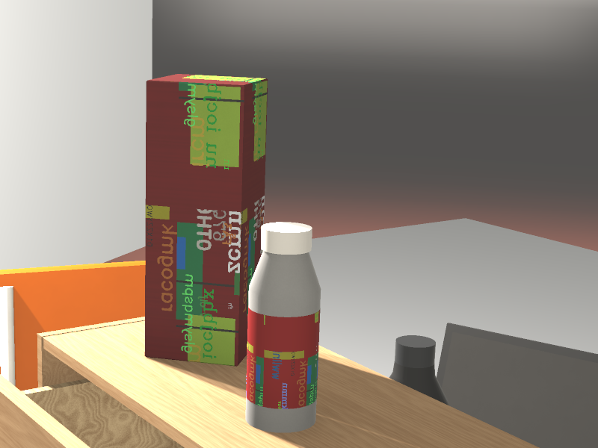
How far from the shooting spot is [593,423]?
3.688ft

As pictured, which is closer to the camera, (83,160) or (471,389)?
(471,389)

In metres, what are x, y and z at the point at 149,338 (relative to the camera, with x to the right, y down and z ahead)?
(-0.105, 0.081, 0.775)

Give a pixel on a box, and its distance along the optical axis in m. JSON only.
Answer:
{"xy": [202, 213], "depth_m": 0.749}

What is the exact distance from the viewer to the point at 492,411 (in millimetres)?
1182

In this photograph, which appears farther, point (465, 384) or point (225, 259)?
point (465, 384)

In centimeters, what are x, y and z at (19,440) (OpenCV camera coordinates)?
(-18.1, 14.0, 71.3)

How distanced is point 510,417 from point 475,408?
41 millimetres

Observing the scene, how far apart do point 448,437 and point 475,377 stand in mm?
553

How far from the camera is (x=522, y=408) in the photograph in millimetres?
1165

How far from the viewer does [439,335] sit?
15.306 ft

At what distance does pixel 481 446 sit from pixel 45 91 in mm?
4654

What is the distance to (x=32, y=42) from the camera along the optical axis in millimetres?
4926

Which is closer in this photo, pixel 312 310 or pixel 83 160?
pixel 312 310

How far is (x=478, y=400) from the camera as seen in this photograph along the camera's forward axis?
46.94 inches

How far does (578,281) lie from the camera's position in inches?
221.85

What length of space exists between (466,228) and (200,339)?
6159 millimetres

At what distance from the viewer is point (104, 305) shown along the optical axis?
225.8 centimetres
